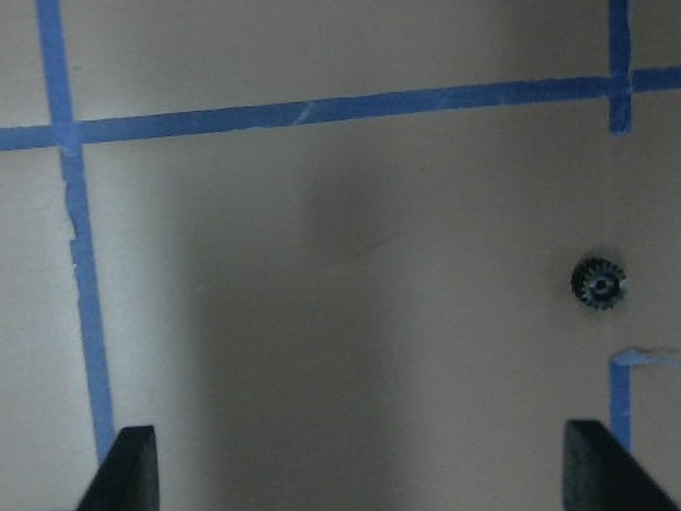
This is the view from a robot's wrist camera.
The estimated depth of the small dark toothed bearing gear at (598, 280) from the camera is 29.0 cm.
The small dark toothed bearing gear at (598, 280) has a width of 2.4 cm.
